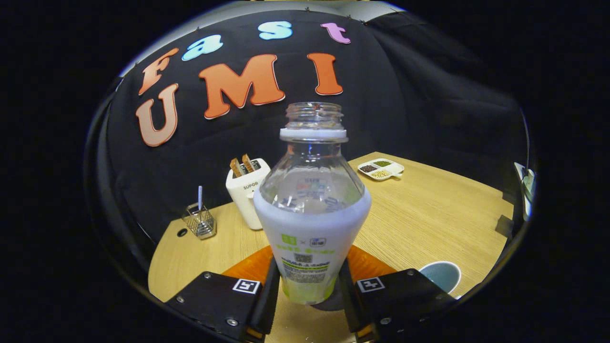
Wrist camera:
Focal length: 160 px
is the white toaster located at (x=248, y=190) behind the surface at (x=225, y=178) depth-wise
Yes or no?
no
What's the range from the camera to the surface at (x=223, y=95) (centimetres)? No need to be exact. Leave out the unit.
47
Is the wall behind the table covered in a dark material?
Yes, the wall behind the table is covered in a dark material.
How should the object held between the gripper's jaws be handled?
It should be gripped gently and kept upright, since its top is open and its thin sides could be crushed.
Camera distance of the bottle located at (x=312, y=209) (centimetres)? No need to be exact. Leave out the unit.
6
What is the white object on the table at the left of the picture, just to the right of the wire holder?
A toaster with bread slices
